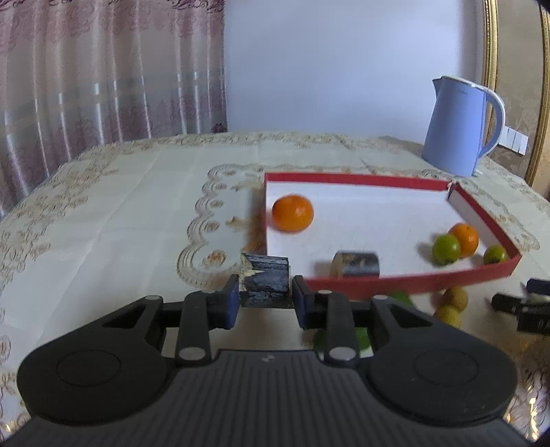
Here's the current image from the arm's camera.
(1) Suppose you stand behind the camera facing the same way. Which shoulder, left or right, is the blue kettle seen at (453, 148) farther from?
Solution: left
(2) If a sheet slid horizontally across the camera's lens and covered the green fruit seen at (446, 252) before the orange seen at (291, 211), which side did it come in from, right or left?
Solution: right
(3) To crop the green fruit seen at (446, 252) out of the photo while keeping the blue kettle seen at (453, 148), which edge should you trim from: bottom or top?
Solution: bottom
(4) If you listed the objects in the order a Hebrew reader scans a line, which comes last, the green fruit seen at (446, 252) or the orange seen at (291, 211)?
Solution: the orange
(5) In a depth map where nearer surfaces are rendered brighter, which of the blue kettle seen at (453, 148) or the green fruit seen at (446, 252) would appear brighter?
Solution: the green fruit
